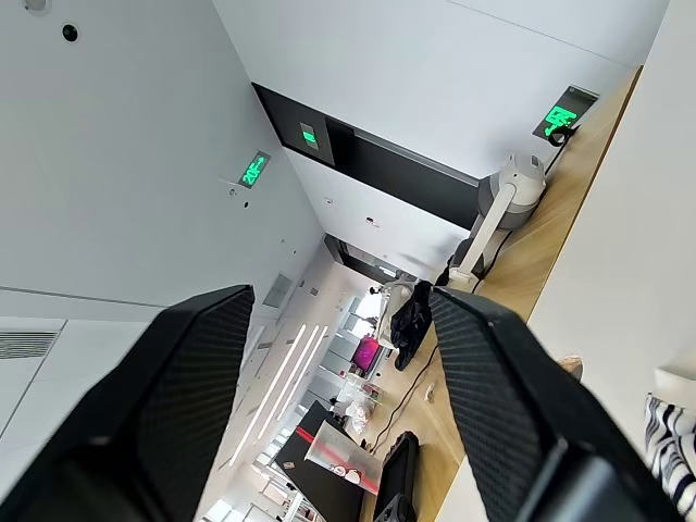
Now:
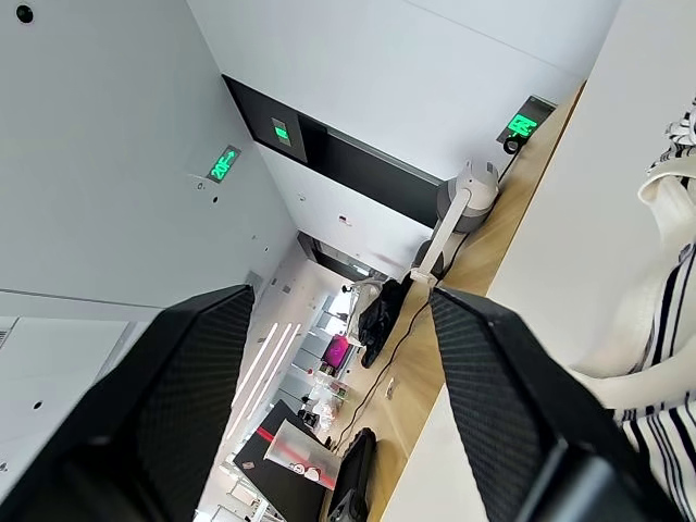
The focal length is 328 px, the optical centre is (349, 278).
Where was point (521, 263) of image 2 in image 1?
[582, 260]
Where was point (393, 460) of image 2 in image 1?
[441, 465]
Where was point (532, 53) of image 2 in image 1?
[571, 43]
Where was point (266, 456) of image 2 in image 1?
[307, 456]
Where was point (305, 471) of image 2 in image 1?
[345, 473]
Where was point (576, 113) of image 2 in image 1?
[635, 100]
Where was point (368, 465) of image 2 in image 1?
[413, 470]
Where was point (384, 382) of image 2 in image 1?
[422, 385]
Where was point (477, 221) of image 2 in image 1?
[523, 217]
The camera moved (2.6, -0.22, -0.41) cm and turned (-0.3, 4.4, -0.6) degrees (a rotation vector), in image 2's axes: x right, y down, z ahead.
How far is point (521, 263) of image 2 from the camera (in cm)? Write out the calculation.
In image 1: (582, 260)
Lens distortion: small
Corrected for the turn = (582, 260) rotated by (0.3, -4.4, 0.6) degrees = (546, 261)
Parallax in x = 546 - 521 = 25 px
Pixels from centre = 546 - 349 = 197 px
Depth = (focal length * move right - pixels from centre * move ahead) / parallax = (328 * 2.6 - 197 * (-0.41)) / 25 = (852.8 - (-80.77)) / 25 = 933.57 / 25 = 37.3 cm
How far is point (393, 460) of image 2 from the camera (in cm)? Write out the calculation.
In image 1: (441, 465)
Lens distortion: small
Corrected for the turn = (441, 465) rotated by (0.3, -4.4, 0.6) degrees = (412, 460)
Parallax in x = 412 - 393 = 19 px
Pixels from centre = 412 - 349 = 63 px
Depth = (focal length * move right - pixels from centre * move ahead) / parallax = (328 * 2.6 - 63 * (-0.41)) / 19 = (852.8 - (-25.83)) / 19 = 878.63 / 19 = 46.2 cm
